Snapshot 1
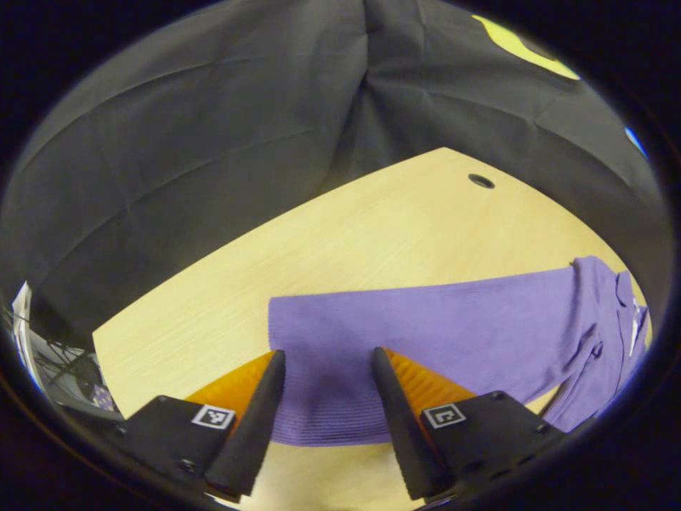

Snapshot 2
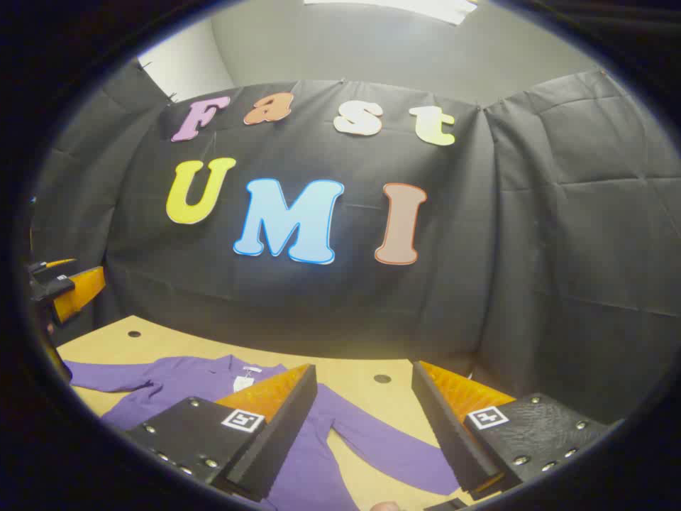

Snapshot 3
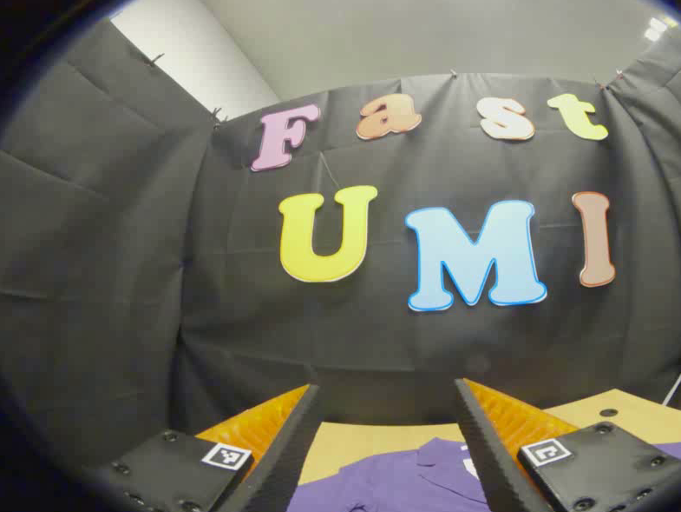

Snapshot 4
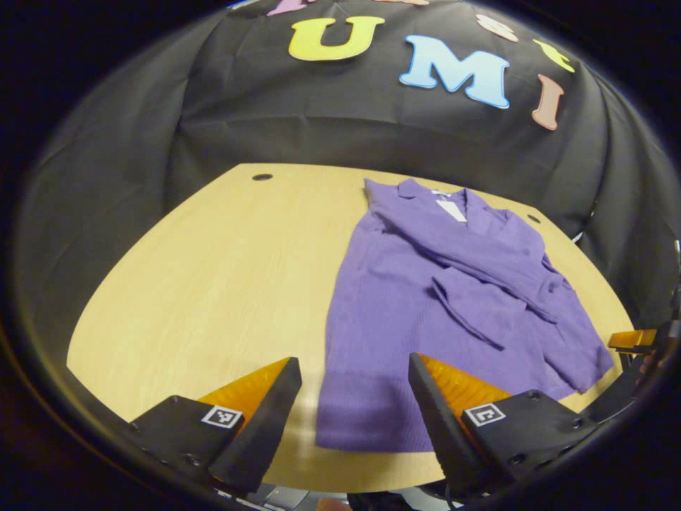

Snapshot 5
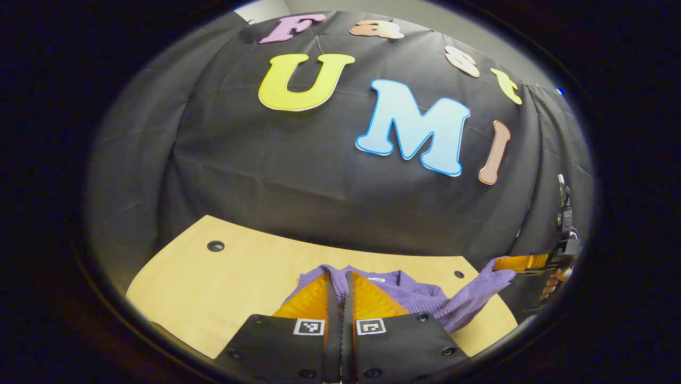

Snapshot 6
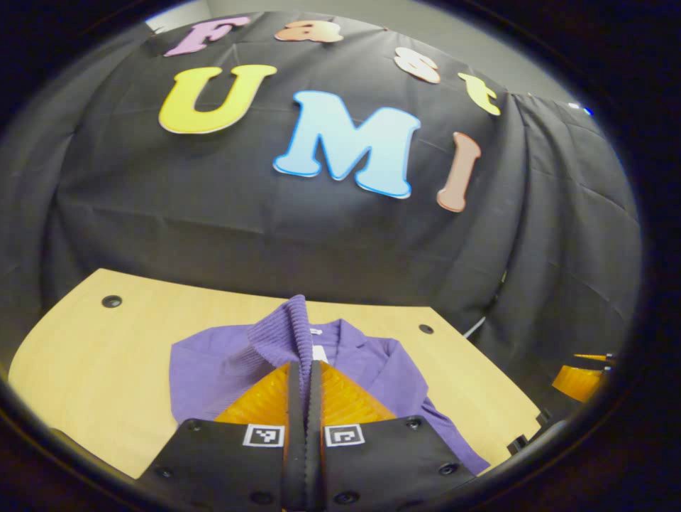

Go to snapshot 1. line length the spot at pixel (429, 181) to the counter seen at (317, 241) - 0.241 m.
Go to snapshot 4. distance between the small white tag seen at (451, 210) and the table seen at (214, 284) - 0.476 m.
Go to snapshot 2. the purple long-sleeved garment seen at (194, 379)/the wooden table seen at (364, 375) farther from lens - The wooden table.
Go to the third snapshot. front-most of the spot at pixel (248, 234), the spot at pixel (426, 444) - The spot at pixel (426, 444).
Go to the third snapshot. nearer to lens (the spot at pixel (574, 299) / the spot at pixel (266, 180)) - The spot at pixel (574, 299).
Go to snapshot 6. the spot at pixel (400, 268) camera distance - 0.691 m.
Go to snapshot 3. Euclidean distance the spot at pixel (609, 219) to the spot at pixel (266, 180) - 1.317 m.
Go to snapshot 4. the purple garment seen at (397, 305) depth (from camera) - 0.240 m.
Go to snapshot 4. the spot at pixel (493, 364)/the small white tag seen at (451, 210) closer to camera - The spot at pixel (493, 364).
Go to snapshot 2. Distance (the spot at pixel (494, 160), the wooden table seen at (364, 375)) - 1.058 m.
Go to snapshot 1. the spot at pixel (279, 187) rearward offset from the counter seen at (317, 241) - 0.527 m.
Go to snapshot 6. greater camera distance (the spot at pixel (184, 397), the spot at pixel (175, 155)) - The spot at pixel (175, 155).
